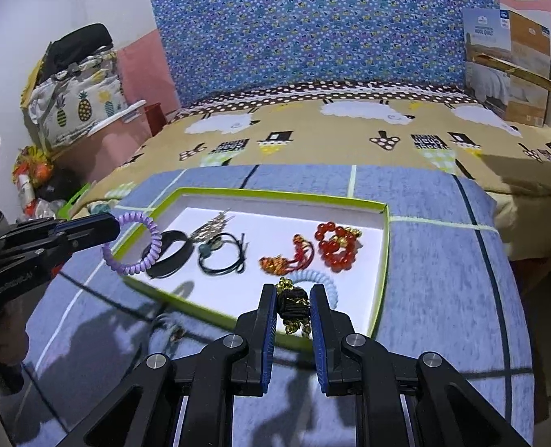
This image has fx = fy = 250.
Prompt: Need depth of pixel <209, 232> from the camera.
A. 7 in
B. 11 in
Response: B

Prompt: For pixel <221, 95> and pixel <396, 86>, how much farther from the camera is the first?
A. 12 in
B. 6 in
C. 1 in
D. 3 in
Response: A

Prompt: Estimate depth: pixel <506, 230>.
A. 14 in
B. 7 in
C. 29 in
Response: A

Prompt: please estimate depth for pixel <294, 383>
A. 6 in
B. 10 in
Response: A

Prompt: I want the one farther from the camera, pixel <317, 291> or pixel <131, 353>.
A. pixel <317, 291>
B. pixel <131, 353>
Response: B

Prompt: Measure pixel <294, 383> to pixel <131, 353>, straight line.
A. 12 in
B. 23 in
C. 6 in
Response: C

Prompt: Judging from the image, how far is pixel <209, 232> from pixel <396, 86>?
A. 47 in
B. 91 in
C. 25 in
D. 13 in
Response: A

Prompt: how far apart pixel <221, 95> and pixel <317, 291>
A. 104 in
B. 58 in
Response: B

